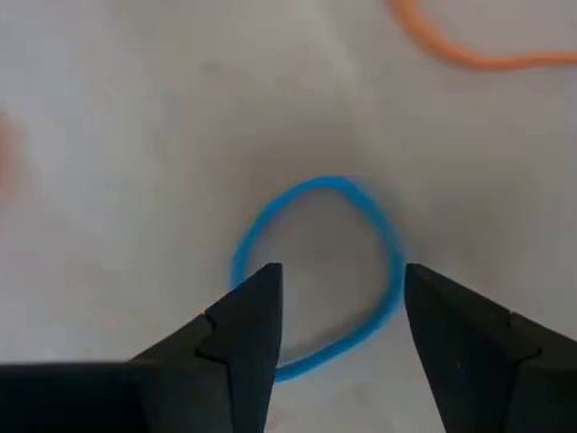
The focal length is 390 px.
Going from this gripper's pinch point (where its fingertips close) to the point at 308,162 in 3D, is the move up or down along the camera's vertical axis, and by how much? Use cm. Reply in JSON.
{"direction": "up", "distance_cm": 3.3}

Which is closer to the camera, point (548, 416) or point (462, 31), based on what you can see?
point (548, 416)

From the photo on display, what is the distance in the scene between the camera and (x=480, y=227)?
112 millimetres

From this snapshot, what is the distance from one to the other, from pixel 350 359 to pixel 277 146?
0.070 meters

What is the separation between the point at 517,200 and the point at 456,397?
6.3 cm

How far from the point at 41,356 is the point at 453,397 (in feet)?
0.408

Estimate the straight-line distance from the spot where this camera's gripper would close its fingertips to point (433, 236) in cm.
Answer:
2.9

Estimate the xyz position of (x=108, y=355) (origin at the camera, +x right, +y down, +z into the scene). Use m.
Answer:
(-0.057, 0.044, 0.128)

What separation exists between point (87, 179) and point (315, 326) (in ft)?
0.265

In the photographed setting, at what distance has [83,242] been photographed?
4.75 inches

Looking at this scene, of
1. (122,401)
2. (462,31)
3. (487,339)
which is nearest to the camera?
(122,401)

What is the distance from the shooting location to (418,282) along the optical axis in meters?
0.095

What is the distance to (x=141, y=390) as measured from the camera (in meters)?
0.035

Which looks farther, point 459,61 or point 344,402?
point 344,402

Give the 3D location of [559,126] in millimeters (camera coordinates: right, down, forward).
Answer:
(77, -25, 105)

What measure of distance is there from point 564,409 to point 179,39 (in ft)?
0.376

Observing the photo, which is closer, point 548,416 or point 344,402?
point 548,416

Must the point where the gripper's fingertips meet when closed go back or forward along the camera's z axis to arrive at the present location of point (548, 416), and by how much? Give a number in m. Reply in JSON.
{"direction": "back", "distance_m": 0.057}

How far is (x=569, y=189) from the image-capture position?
0.356ft

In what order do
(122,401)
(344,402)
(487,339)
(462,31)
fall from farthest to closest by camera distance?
(344,402)
(462,31)
(487,339)
(122,401)

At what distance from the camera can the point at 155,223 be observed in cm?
11.8

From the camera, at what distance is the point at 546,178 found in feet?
0.355

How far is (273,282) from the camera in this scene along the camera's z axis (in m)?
0.090

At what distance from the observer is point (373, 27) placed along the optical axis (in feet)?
0.339

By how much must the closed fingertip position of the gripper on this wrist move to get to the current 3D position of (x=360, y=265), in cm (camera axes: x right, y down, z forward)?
(0.4, -0.3, 0.8)

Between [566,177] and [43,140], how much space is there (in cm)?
15.1

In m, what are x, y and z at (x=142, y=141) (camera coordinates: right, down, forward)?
(-0.041, -0.021, 0.113)
